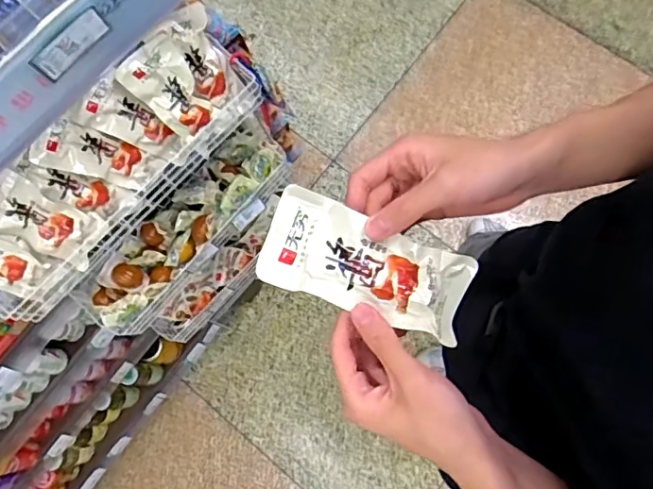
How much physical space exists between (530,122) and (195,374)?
4.201 ft

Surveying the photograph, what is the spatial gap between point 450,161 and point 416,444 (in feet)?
0.649

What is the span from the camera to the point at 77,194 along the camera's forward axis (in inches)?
25.58

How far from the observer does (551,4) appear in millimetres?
1748

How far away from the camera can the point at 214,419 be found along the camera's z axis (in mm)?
1610

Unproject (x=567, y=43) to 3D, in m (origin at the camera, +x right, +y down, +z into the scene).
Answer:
(0.762, -0.635, 1.709)

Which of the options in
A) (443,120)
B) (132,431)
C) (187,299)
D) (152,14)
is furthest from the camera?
(443,120)

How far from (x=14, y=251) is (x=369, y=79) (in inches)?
53.51

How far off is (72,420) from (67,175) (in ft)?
2.940

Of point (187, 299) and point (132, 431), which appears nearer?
point (187, 299)

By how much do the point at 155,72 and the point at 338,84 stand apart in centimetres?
121.9

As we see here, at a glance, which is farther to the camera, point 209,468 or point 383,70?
point 383,70

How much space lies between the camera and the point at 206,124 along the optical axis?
67.4 centimetres

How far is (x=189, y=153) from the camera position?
2.280 ft

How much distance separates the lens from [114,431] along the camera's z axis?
1.492 m

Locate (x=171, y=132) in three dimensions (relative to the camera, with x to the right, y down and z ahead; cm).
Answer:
(-19.1, -13.9, 68.6)

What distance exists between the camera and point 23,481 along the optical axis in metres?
1.300

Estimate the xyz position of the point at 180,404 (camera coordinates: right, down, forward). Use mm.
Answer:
(-436, 478, 1654)

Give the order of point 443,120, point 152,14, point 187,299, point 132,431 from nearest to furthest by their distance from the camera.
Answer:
point 152,14 < point 187,299 < point 132,431 < point 443,120

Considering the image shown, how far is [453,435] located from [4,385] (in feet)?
2.902

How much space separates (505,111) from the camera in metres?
1.696

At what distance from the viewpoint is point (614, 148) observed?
403 mm
